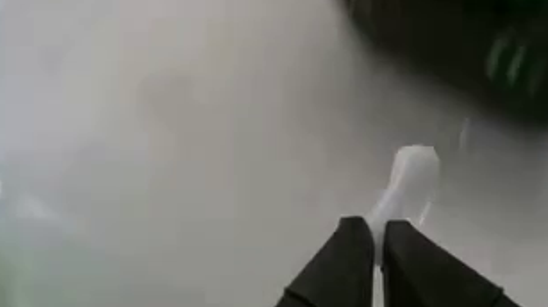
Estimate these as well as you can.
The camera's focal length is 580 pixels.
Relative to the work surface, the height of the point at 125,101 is 0 millimeters.
